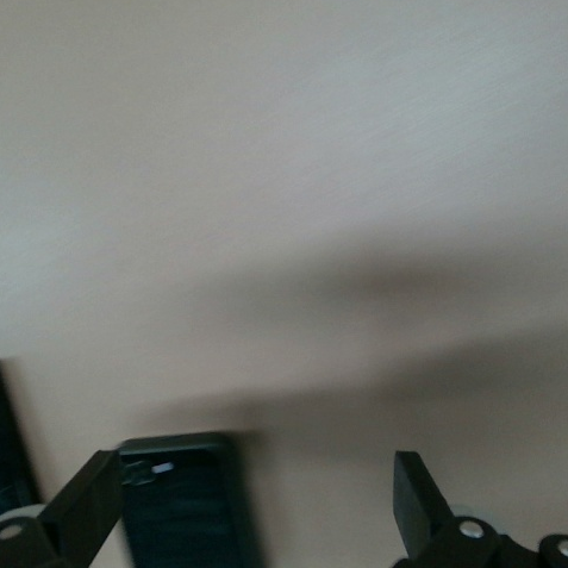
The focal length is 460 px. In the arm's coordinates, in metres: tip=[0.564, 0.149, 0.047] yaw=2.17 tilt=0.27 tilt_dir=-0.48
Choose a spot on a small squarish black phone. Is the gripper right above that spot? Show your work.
Small squarish black phone: pixel (186, 504)
Where the gripper would land: (293, 394)
Error right in the image ≈ -0.053 m
Error up in the image ≈ -0.060 m
Image right, in the arm's axes = (cos(yaw), sin(yaw)) = (cos(2.17), sin(2.17)) = (-0.564, 0.826)
Image up, in the arm's axes = (-sin(yaw), cos(yaw)) = (-0.826, -0.564)
Move = error right × image right + error up × image up = -0.053 × (-0.564, 0.826) + (-0.060) × (-0.826, -0.564) = (0.079, -0.010) m
New position = tip + move = (0.564, 0.149) + (0.079, -0.010) = (0.643, 0.139) m
Length of the move = √(0.079² + (-0.010)²) = 0.080 m
Lined up (within 0.02 m)? 0.080 ≥ 0.02, so no
